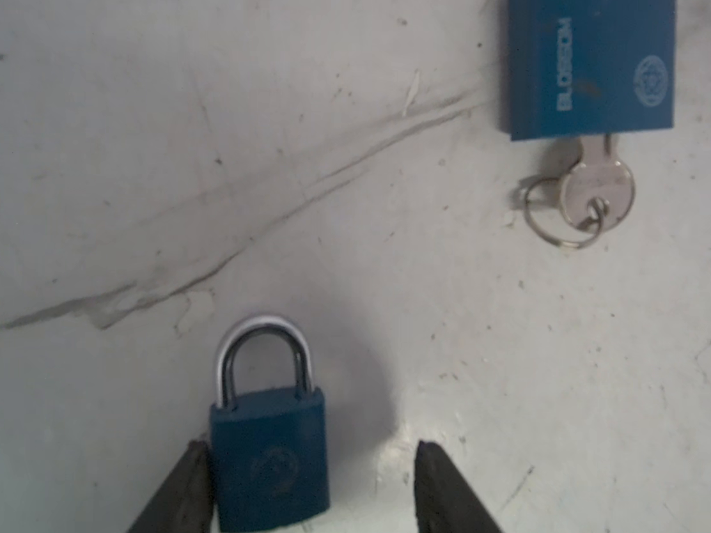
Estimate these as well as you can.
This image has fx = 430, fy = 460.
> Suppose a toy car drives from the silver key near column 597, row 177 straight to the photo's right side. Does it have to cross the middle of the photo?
no
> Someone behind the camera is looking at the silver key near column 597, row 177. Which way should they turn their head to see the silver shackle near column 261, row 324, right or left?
left
